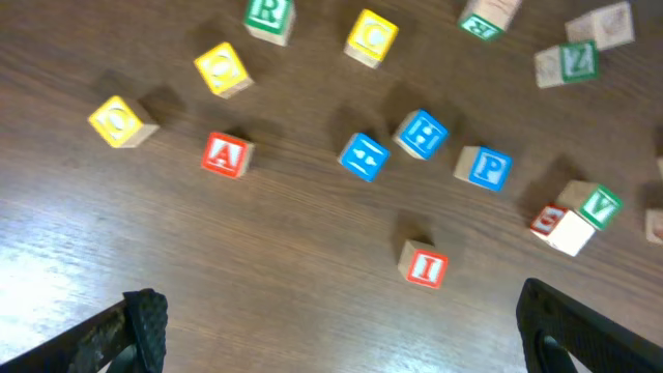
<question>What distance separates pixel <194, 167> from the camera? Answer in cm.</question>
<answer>30.1 centimeters.</answer>
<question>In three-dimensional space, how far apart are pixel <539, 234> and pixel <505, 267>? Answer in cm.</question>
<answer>4.6 centimeters.</answer>
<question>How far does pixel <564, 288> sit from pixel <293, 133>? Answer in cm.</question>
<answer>30.5 centimeters.</answer>
